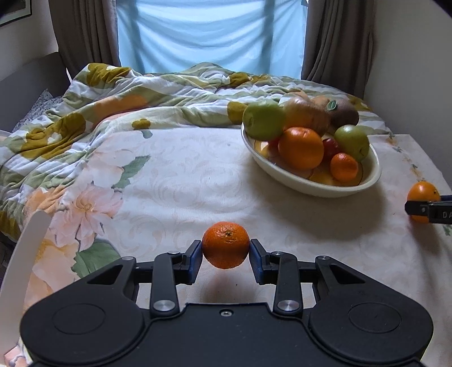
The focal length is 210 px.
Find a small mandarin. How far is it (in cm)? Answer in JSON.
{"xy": [226, 244], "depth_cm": 12.9}
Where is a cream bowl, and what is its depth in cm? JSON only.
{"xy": [311, 186], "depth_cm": 19.1}
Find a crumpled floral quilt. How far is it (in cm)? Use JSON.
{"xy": [112, 96], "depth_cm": 68.9}
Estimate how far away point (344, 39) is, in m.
0.883
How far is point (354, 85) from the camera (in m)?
1.084
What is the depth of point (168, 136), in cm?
30.5
